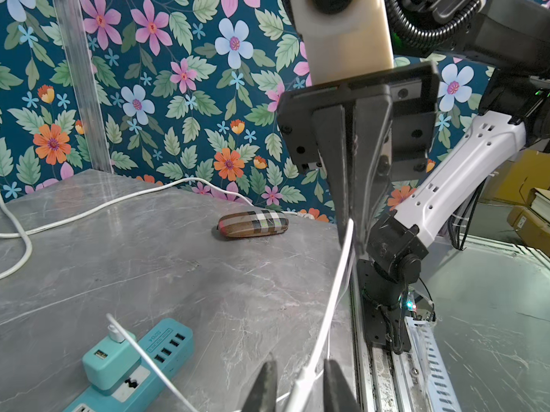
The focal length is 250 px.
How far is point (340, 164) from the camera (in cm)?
14.3
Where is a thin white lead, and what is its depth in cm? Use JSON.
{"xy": [157, 371], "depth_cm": 28.1}
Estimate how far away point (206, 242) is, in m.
0.54
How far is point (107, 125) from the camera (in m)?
0.70
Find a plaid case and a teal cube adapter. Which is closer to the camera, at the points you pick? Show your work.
Plaid case: at (253, 224), depth ≈ 56.7 cm
Teal cube adapter: at (107, 361), depth ≈ 24.1 cm
Compare the depths: 24.1 < 56.7
Closer: teal cube adapter
